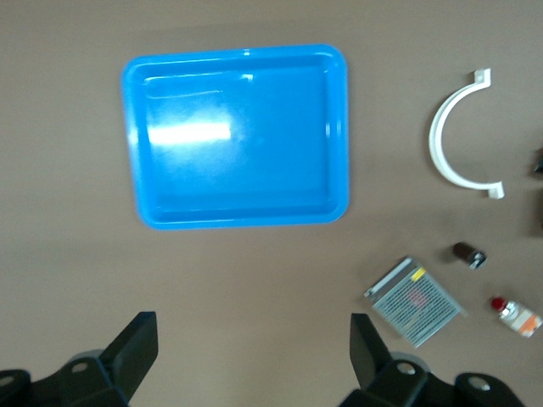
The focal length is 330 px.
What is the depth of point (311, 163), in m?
0.529
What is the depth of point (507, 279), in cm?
56.1
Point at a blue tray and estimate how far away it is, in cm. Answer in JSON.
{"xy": [236, 133], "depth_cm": 52.3}
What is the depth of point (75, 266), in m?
0.572
